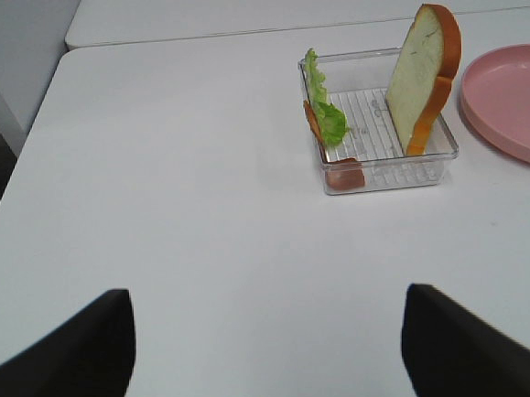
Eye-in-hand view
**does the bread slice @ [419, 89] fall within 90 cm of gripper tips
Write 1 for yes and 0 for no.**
1

